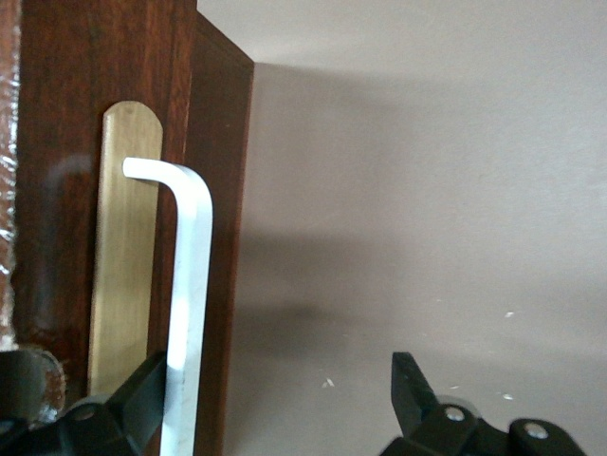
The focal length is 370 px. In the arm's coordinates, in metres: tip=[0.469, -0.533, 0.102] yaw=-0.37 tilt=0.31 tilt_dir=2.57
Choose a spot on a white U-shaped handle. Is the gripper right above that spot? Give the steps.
White U-shaped handle: at (191, 190)
Spot straight below the gripper: (337, 311)
Error right in the picture ≈ -0.018 m
Error up in the picture ≈ 0.079 m
Picture right, in the arm's axes = (cos(yaw), sin(yaw)) = (cos(-0.37), sin(-0.37)) = (0.932, -0.362)
Picture up, in the arm's axes = (-sin(yaw), cos(yaw)) = (0.362, 0.932)
Move = error right × picture right + error up × picture up = -0.018 × (0.932, -0.362) + 0.079 × (0.362, 0.932) = (0.012, 0.080) m
Goal = tip + move = (0.469, -0.533) + (0.012, 0.080) = (0.481, -0.453) m
Distance to move = √(0.012² + 0.080²) = 0.081 m
Lined up (within 0.02 m)? 0.081 ≥ 0.02, so no
